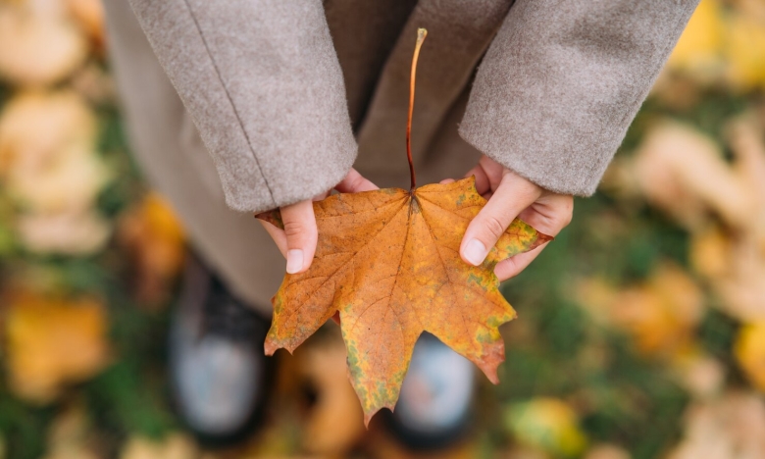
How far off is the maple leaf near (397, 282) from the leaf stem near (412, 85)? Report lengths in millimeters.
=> ~120 millimeters
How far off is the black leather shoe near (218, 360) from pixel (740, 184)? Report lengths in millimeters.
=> ~631 millimeters
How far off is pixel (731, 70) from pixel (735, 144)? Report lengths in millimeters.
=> ~100 millimeters
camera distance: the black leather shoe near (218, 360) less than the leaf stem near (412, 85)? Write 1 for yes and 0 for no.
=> 0
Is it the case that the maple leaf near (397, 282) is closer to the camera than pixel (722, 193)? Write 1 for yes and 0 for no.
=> 1
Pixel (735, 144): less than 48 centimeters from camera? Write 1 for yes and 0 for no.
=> 0
